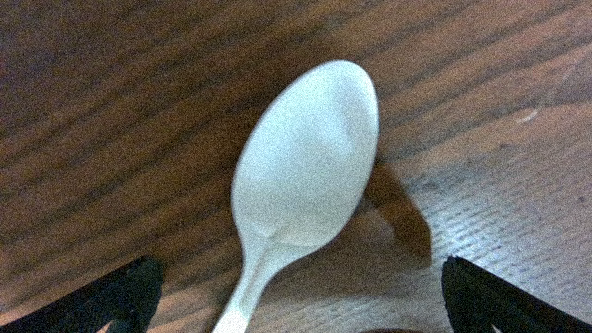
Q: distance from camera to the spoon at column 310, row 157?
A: Around 4 inches.
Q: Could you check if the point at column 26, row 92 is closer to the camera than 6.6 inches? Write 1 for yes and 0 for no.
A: 1
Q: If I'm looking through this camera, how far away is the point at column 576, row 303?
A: It's about 4 inches away.
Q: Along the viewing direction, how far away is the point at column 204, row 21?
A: Roughly 3 inches from the viewpoint.
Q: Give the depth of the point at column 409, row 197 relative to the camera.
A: 4 inches.
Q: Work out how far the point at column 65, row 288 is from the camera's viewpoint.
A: It's 4 inches away.
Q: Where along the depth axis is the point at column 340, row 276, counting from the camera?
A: Close to 4 inches.
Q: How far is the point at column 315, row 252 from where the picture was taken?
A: Roughly 4 inches from the viewpoint.
